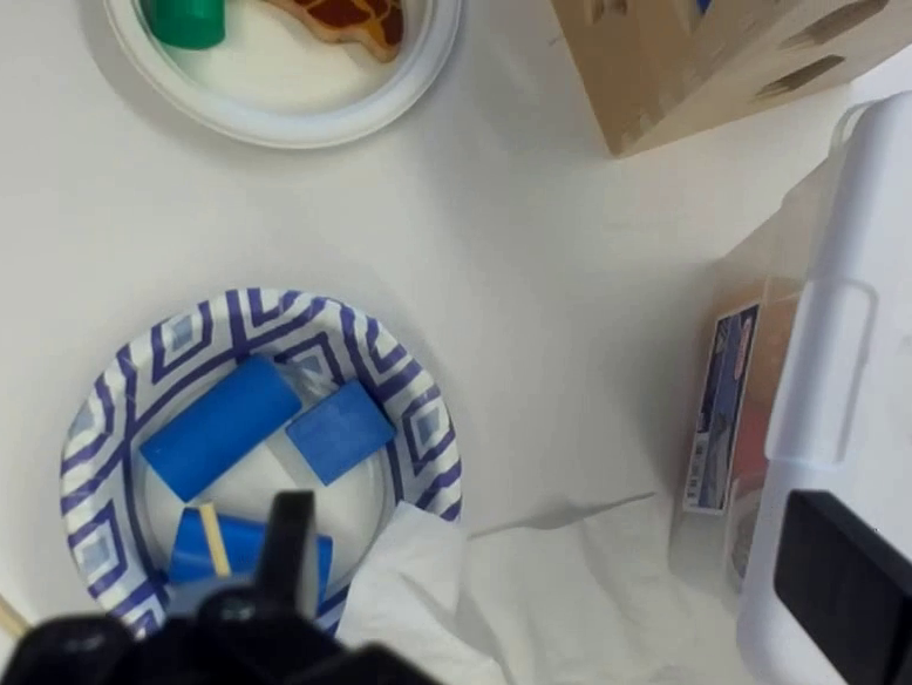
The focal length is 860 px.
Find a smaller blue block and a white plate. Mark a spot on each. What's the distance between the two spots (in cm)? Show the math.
Smaller blue block: pixel (338, 432), depth ≈ 35.2 cm
White plate: pixel (291, 92), depth ≈ 38.0 cm
Difference across the image ≈ 15.2 cm
Depth difference = 38.0 − 35.2 = 2.8 cm
Straight-line distance = √(difference across the image² + depth difference²) = √(15.2² + 2.8²) = 15.5 cm
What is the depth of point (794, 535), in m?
0.155
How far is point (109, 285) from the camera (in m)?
0.355
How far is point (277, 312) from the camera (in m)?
0.333
